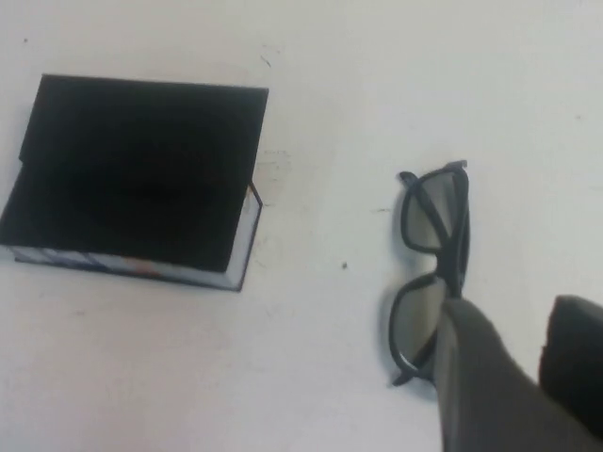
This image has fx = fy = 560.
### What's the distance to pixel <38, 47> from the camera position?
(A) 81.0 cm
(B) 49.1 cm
(B)

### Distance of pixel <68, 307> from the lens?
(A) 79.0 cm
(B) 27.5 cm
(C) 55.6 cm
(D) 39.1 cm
(D)

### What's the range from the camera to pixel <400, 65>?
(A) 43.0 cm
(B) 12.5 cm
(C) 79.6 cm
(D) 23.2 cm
(A)

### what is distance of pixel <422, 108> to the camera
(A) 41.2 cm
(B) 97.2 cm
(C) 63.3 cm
(A)

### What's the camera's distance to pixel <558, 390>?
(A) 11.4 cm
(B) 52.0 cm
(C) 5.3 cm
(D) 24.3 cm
(A)

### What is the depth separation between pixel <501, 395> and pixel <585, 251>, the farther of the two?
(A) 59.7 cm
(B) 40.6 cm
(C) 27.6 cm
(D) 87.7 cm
(C)

